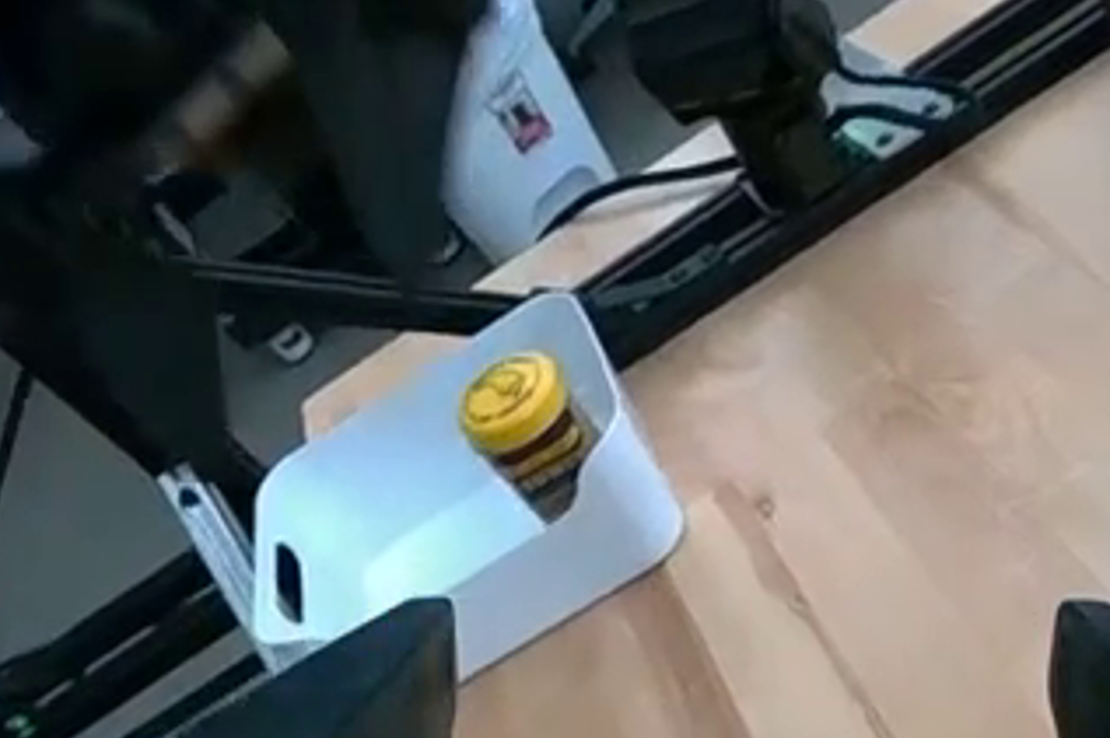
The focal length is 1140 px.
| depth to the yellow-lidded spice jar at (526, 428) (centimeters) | 46.6 |
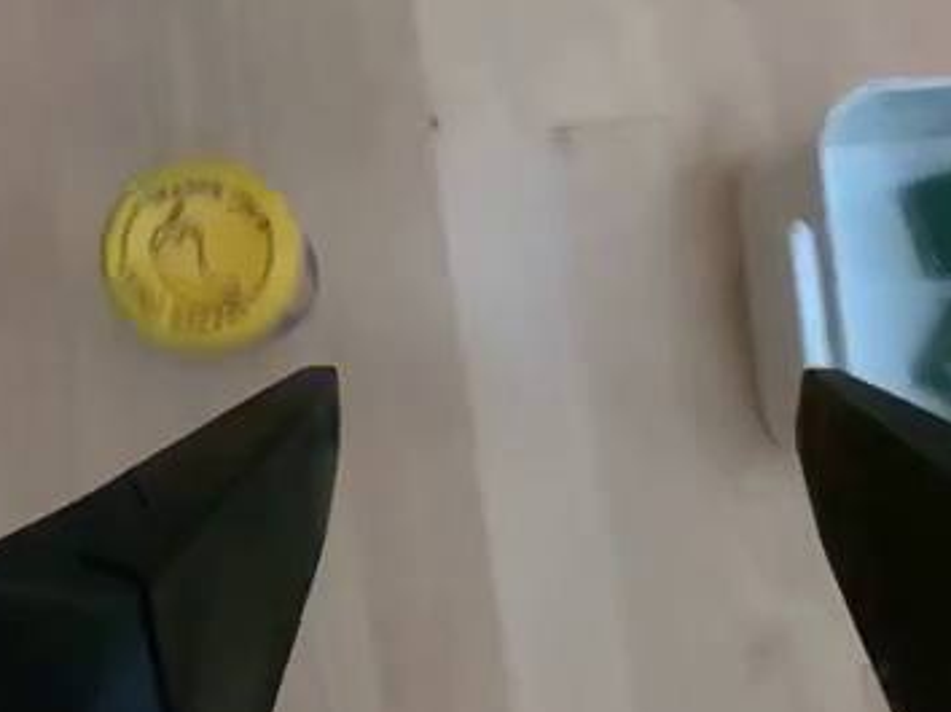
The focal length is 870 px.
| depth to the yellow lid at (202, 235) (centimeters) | 21.7 |
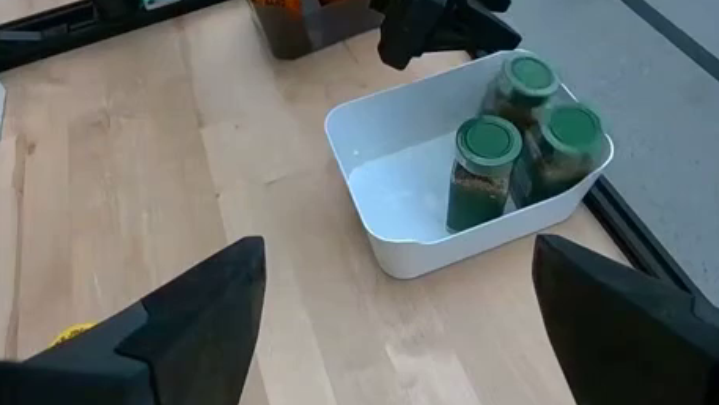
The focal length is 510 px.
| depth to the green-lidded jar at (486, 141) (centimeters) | 35.0 |
